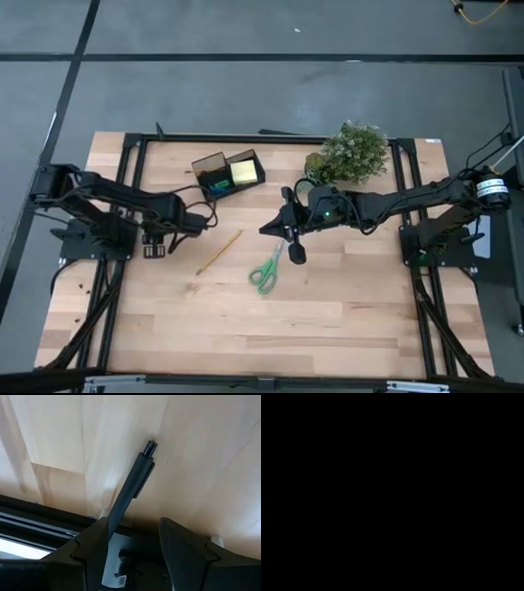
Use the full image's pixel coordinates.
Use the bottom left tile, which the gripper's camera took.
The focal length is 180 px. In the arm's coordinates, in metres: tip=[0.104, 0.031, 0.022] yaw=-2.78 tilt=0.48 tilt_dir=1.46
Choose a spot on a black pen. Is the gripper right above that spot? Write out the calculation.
Black pen: pixel (133, 485)
Spot straight below the gripper: (142, 491)
Error right in the image ≈ -0.007 m
Error up in the image ≈ 0.008 m
Image right, in the arm's axes = (cos(yaw), sin(yaw)) = (cos(-2.78), sin(-2.78)) = (-0.935, -0.354)
Image up, in the arm's axes = (-sin(yaw), cos(yaw)) = (0.354, -0.935)
Move = error right × image right + error up × image up = -0.007 × (-0.935, -0.354) + 0.008 × (0.354, -0.935) = (0.009, -0.005) m
Goal = tip + move = (0.104, 0.031) + (0.009, -0.005) = (0.113, 0.026) m
Length of the move = √(0.009² + (-0.005)²) = 0.010 m
Lined up (within 0.02 m)? 0.010 < 0.02, so yes
